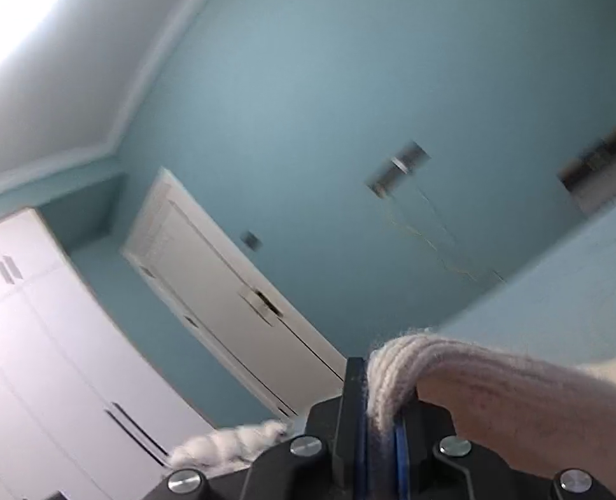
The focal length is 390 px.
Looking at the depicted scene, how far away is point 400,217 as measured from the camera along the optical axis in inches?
74.28

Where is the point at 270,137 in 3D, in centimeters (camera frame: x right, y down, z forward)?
(-21.4, -58.9, 201.0)

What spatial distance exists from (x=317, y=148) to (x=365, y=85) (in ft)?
1.316

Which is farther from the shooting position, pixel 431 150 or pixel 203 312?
pixel 203 312

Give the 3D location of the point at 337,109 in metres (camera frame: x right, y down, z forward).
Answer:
(0.127, -0.690, 1.829)

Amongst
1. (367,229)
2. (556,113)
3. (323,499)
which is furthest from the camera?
(367,229)

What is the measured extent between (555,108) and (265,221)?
161.7cm

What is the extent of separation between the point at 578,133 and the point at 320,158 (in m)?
1.273

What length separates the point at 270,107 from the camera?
1951mm

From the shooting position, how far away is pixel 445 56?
1.559 metres

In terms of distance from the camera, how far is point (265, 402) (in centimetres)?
264.4

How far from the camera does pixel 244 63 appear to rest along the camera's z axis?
6.308ft

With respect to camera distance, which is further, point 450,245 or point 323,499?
point 450,245

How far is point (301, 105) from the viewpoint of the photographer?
1.890 meters

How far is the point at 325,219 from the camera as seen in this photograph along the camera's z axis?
2.052 meters

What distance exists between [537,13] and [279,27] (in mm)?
1274

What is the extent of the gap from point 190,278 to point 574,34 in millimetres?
2628

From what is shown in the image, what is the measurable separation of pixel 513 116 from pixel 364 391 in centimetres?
180.1

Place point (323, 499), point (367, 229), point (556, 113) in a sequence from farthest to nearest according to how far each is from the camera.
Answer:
point (367, 229) > point (556, 113) > point (323, 499)

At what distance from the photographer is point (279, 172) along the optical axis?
6.756 ft

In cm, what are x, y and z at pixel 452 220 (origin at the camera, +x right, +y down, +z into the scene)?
(68.8, -14.5, 178.4)

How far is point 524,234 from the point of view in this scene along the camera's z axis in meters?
1.652

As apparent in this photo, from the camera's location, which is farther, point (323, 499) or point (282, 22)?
point (282, 22)
